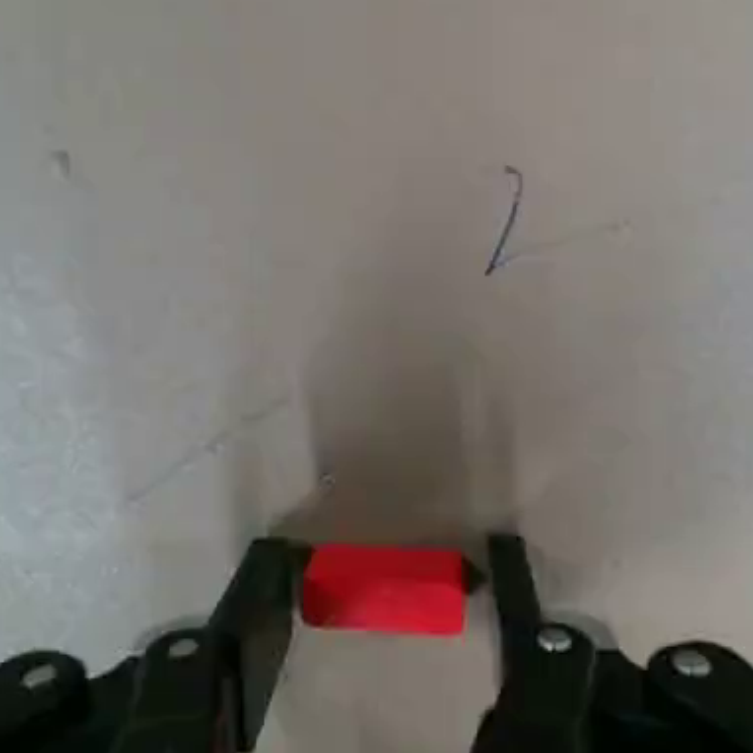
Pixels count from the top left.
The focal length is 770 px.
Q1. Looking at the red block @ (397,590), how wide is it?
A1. 15 mm

